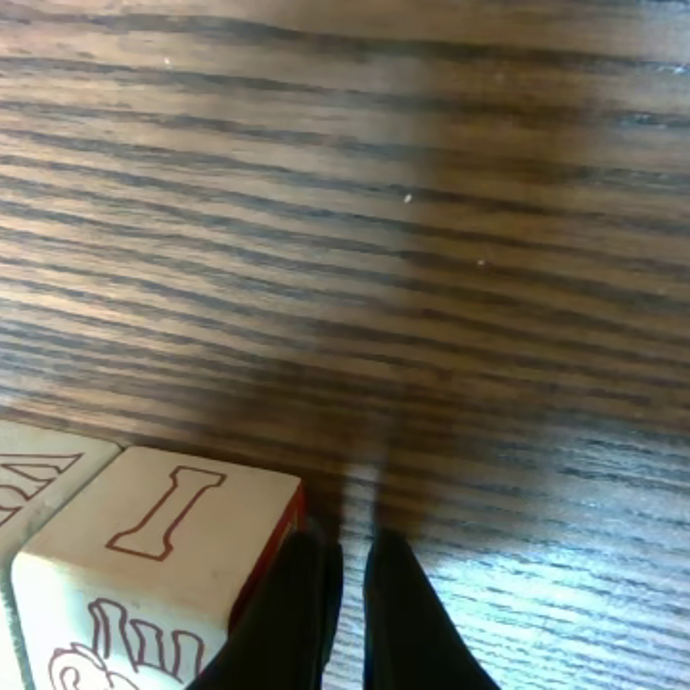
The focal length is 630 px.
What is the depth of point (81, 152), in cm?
8.8
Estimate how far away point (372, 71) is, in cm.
7.3
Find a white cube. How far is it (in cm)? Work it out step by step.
Position in the image: (138, 568)
Opposite edges: (14, 569), (265, 569)
Size in the image = 265 - 14 = 251 px
Actual size ~ 3.3 cm
Distance from the camera = focal length * actual size / size in the image = 630 * 3.3 / 251 = 8.3 cm
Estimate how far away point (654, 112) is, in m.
0.067
